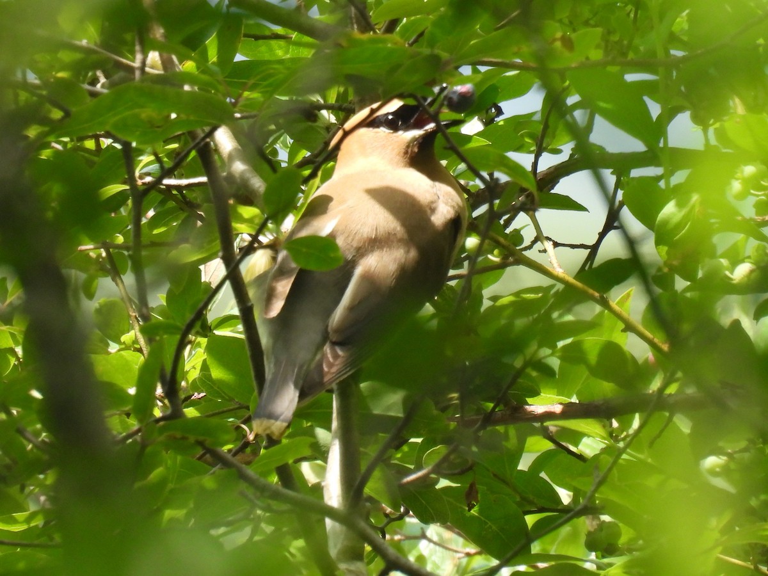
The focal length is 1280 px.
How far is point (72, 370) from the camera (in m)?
0.298
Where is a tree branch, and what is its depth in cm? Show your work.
Location: (592, 408)
Edge pixels: (452, 420), (710, 399)
Apparent size = √((710 − 452)² + (420 − 399)²) = 259 px
True size ≈ 10.7 cm
Depth = focal length × true size ÷ apparent size = 1280 × 10.7 ÷ 259 = 52.9 cm
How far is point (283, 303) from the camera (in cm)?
66.7
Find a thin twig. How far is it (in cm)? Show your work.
Location: (232, 261)
Edge pixels: (207, 141), (260, 390)
Apparent size = √((260 − 207)² + (390 − 141)²) = 255 px
True size ≈ 9.8 cm
Depth = focal length × true size ÷ apparent size = 1280 × 9.8 ÷ 255 = 49.2 cm
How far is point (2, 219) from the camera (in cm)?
30.0
